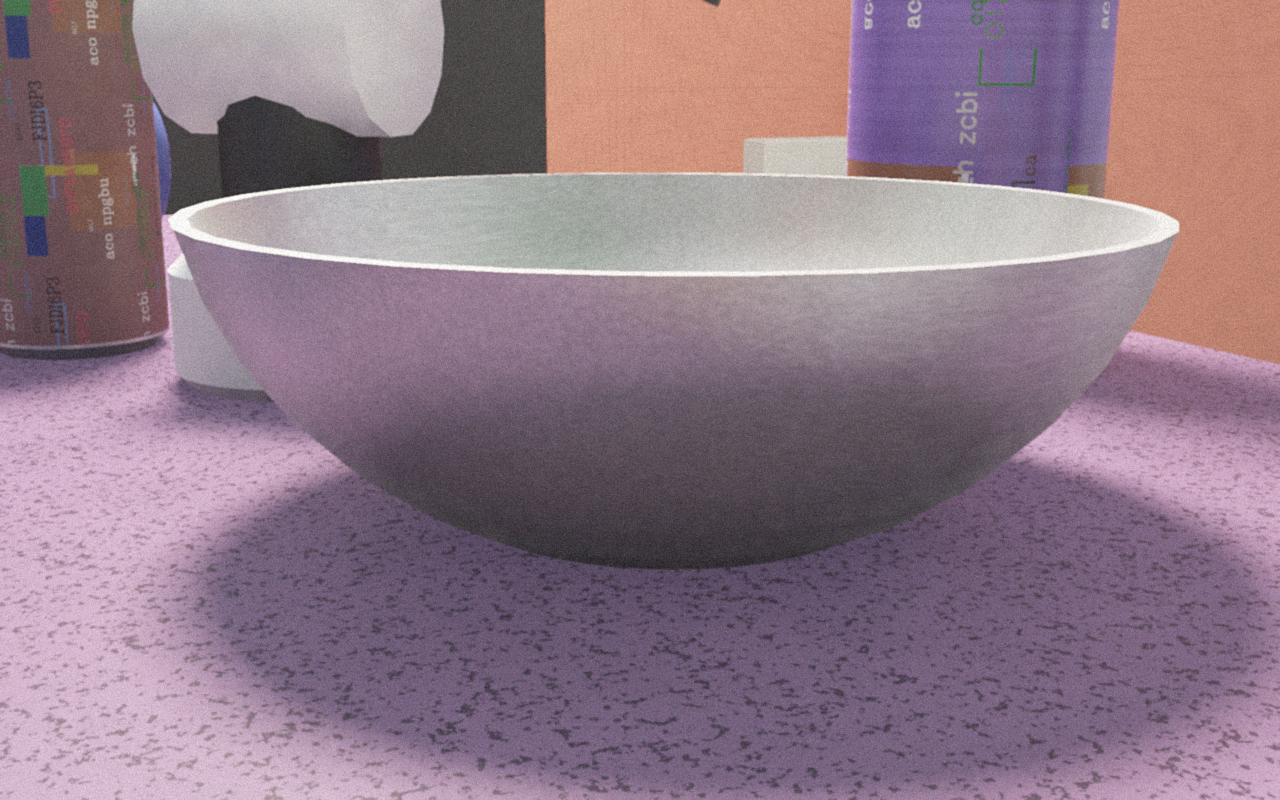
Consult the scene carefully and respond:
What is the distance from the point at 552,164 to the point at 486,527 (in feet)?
9.475

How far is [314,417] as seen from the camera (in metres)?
0.227

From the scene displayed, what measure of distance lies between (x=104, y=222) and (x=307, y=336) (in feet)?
0.766

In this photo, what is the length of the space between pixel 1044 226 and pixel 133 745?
8.24 inches

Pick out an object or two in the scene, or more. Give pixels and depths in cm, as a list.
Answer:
- bowl [673, 362]: 18.9 cm

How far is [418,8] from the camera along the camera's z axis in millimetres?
379

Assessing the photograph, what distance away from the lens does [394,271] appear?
7.54 inches

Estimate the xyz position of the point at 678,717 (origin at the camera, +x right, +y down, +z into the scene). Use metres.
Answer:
(0.005, 0.042, 0.190)

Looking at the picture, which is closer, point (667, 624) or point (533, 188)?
point (667, 624)

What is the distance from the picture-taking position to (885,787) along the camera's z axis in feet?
0.562

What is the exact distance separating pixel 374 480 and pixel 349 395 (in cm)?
3.2

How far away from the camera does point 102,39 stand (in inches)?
15.86

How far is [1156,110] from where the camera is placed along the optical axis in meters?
3.380

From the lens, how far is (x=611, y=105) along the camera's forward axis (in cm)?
307.0

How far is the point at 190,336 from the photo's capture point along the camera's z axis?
0.369 m

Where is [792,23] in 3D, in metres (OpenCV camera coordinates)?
(0.334, -0.825, 3.125)

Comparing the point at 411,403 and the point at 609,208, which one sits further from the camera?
the point at 609,208
